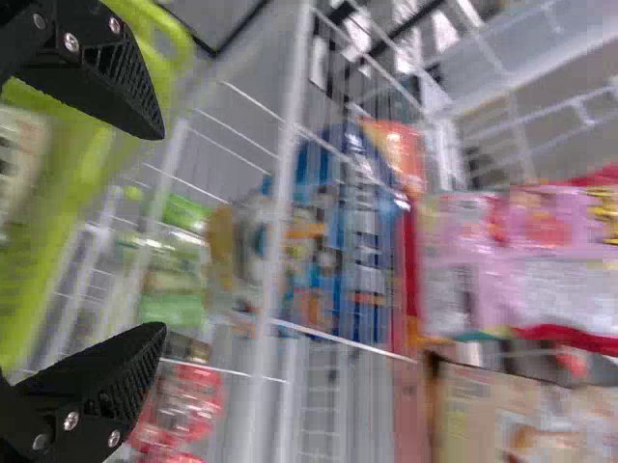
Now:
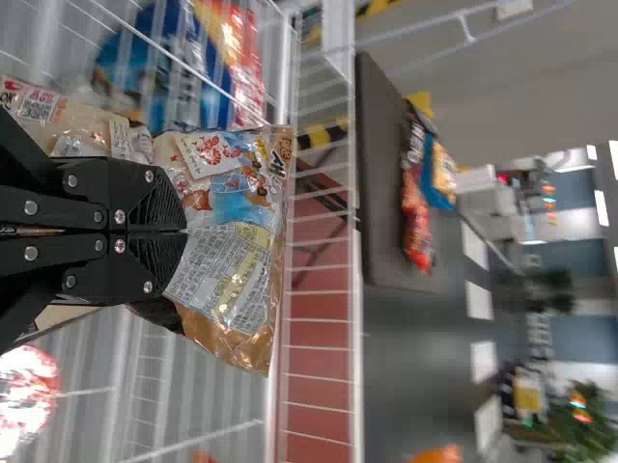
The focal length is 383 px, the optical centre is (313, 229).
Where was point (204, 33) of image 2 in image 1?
[370, 145]
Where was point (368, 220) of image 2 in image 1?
hidden
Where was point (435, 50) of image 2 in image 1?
[545, 135]
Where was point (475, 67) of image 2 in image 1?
[596, 144]
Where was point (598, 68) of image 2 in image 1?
out of view
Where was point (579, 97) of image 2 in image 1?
out of view
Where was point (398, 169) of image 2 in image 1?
hidden
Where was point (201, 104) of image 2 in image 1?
[377, 213]
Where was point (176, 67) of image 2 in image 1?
[350, 180]
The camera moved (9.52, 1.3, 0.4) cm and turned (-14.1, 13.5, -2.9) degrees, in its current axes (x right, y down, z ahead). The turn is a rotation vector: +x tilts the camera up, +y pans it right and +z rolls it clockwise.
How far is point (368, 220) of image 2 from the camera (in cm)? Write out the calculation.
Match in image 1: hidden, so can't triangulate
Depth by eye ≈ 112.8 cm
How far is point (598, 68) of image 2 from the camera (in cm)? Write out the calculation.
Match in image 1: out of view, so can't triangulate
Depth by eye ≈ 140.4 cm
